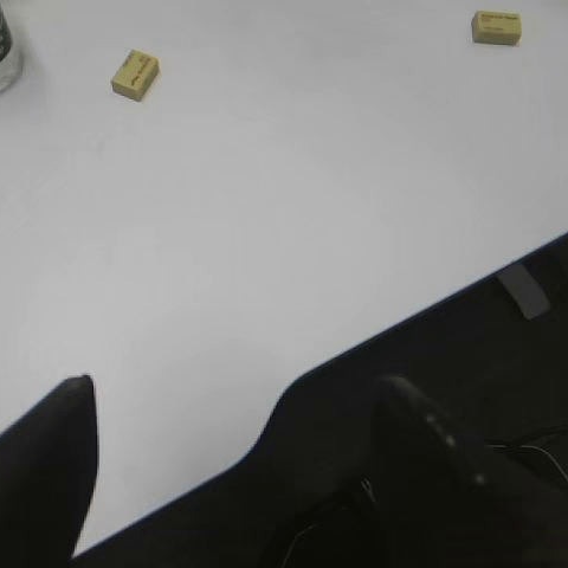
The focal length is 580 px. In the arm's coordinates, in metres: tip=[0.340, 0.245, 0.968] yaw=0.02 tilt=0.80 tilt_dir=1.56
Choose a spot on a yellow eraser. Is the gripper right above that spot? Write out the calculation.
Yellow eraser: at (139, 70)
Where the gripper would land: (211, 493)
Error right in the picture ≈ -0.056 m
Error up in the picture ≈ 0.271 m
Picture right, in the arm's axes = (cos(yaw), sin(yaw)) = (cos(0.02), sin(0.02)) = (1.000, 0.020)
Picture up, in the arm's axes = (-sin(yaw), cos(yaw)) = (-0.020, 1.000)
Move = error right * picture right + error up * picture up = -0.056 * (1.000, 0.020) + 0.271 * (-0.020, 1.000) = (-0.061, 0.270) m
Goal = tip + move = (0.340, 0.245) + (-0.061, 0.270) = (0.279, 0.515) m
Length of the move = sqrt((-0.061)^2 + 0.270^2) = 0.277 m
Lined up (within 0.02 m)? 0.277 >= 0.02, so no
